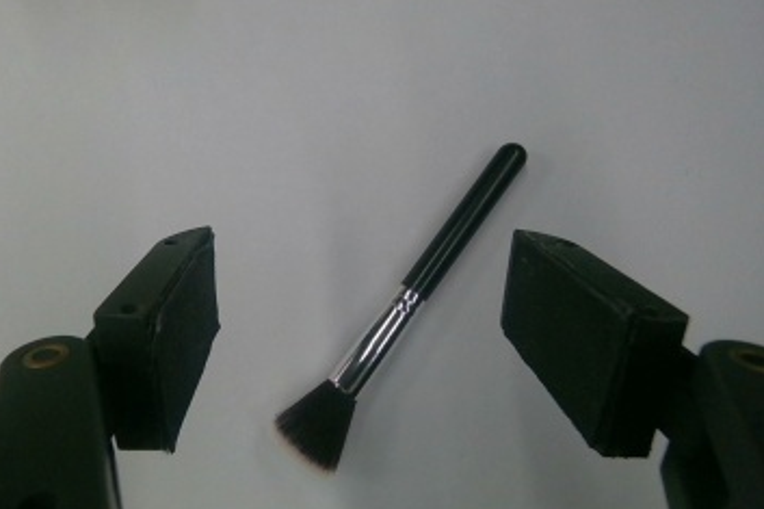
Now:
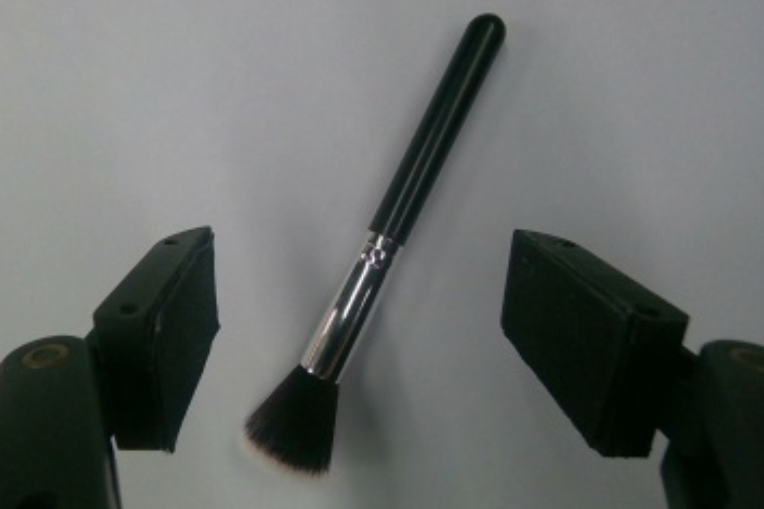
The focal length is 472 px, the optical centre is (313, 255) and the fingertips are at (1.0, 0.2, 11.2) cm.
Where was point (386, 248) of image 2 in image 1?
[412, 299]
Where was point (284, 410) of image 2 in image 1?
[310, 411]
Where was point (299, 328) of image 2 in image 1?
[333, 350]
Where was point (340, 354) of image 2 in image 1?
[363, 375]
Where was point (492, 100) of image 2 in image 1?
[510, 207]
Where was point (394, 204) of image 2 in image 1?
[423, 268]
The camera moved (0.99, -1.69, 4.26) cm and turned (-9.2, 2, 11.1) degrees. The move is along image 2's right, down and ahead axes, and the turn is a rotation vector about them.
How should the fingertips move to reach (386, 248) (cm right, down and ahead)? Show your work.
In image 1: (412, 299)
Lens distortion: small
With the camera's turn undone = (412, 299) rotated by (9.2, -2, -11.1) degrees = (394, 205)
Shift in y = 205 − 248 = -43 px
Pixels from centre = 205 − 255 = -50 px
Depth = (focal length × move down − pixels from centre × move ahead) ÷ shift = (472 × (-1.69) − (-50) × 4.26) ÷ (-43) = (-797.68 − (-213)) ÷ (-43) = -584.68 ÷ (-43) = 13.6 cm
Right of the camera = (x − centre x) × depth ÷ focal length = (386 − 313) × 13.6 ÷ 472 = 2.1 cm
Down from the camera = (y − centre y) × depth ÷ focal length = (248 − 255) × 13.6 ÷ 472 = -0.2 cm
Offset = (right, down, depth) − fingertips = (2.1, -0.2, 13.6) − (1.0, 0.2, 11.2) = (1.1, -0.4, 2.4) cm
Would the fingertips close on that exact spot? no
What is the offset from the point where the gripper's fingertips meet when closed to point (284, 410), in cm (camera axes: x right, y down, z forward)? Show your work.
In image 1: (310, 411)
Lens distortion: small
With the camera's turn undone = (310, 411) rotated by (9.2, -2, -11.1) degrees = (316, 330)
Shift in y = 330 − 410 = -80 px
Pixels from centre = 330 − 255 = 75 px
Depth = (focal length × move down − pixels from centre × move ahead) ÷ shift = (472 × (-1.69) − 75 × 4.26) ÷ (-80) = (-797.68 − 319.5) ÷ (-80) = -1117.18 ÷ (-80) = 14.0 cm
Right of the camera = (x − centre x) × depth ÷ focal length = (284 − 313) × 14.0 ÷ 472 = -0.9 cm
Down from the camera = (y − centre y) × depth ÷ focal length = (410 − 255) × 14.0 ÷ 472 = 4.6 cm
Offset = (right, down, depth) − fingertips = (-0.9, 4.6, 14.0) − (1.0, 0.2, 11.2) = (-1.9, 4.4, 2.8) cm
Would the fingertips close on that exact spot? no
